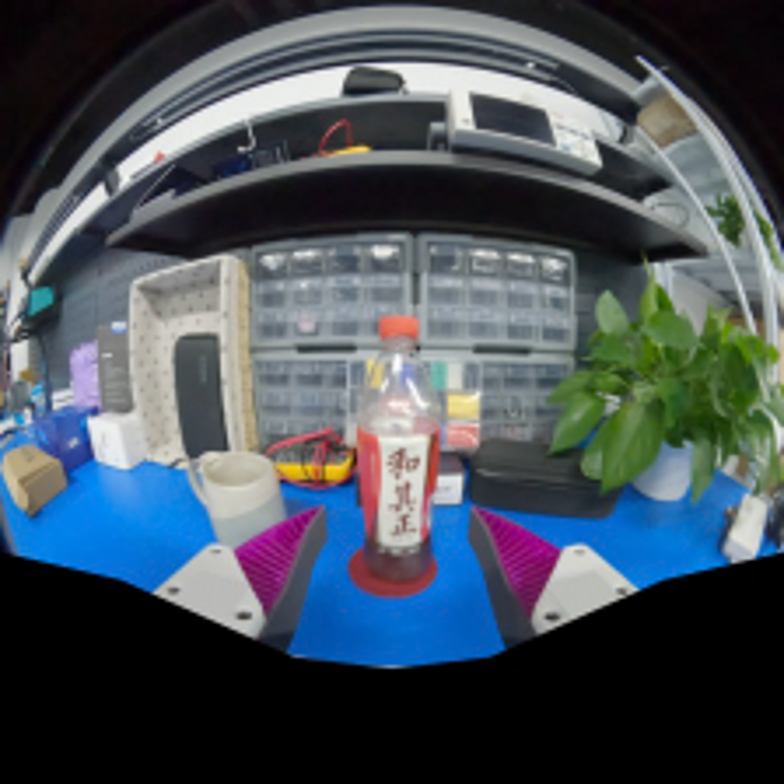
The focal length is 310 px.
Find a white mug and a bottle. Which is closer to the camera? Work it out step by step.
White mug: at (239, 491), depth ≈ 22.2 cm
Bottle: at (397, 418), depth ≈ 19.7 cm
Compare the depths: 19.7 < 22.2
Answer: bottle
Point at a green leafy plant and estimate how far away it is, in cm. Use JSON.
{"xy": [642, 369], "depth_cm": 28.4}
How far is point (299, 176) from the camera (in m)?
0.315
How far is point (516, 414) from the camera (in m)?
0.494
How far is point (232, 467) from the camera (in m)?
0.275
